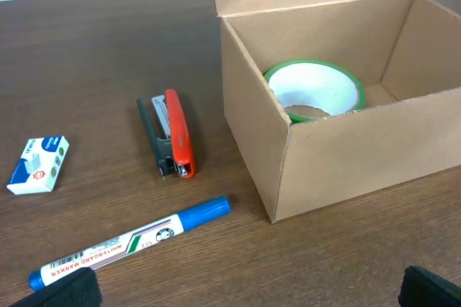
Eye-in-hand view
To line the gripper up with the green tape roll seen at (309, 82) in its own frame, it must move 0.02 m up.
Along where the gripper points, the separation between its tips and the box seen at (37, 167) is 0.15 m.
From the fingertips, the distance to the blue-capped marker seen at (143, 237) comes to 0.14 m.
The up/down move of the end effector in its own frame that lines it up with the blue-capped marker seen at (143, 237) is 0.06 m down.
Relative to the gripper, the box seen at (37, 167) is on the left.
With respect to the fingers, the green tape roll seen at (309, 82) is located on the right.
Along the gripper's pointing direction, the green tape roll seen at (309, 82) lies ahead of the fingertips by 0.22 m.
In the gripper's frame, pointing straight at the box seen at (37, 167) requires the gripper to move down.
